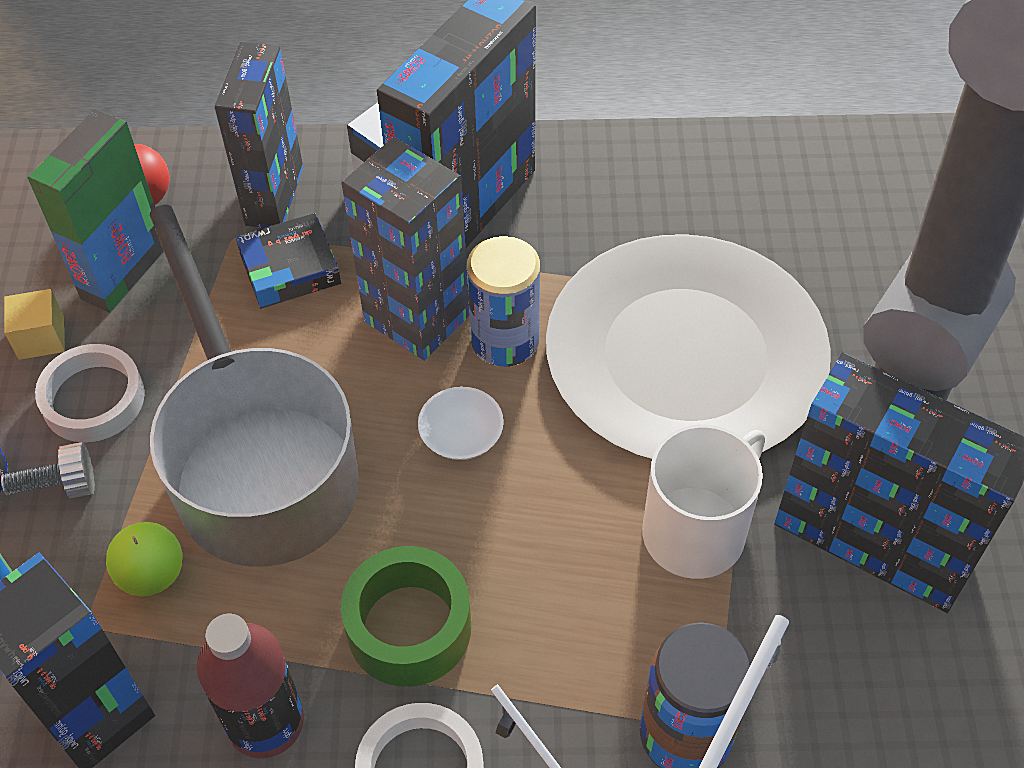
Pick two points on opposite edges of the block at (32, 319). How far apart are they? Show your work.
Actual size ~ 6.0 cm
Edge pixels: (28, 293), (39, 355)
Apparent size = sqrt((39 - 28)**2 + (355 - 293)**2) = 63 px
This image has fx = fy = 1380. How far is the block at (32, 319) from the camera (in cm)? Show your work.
Depth = focal length * actual size / apparent size = 1380 * 6.0 / 63 = 131.4 cm
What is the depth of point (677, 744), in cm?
103.8
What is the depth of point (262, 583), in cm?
119.6
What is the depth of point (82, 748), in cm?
107.4
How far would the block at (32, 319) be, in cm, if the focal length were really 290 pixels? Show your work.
Depth = focal length * actual size / apparent size = 290 * 6.0 / 63 = 27.6 cm
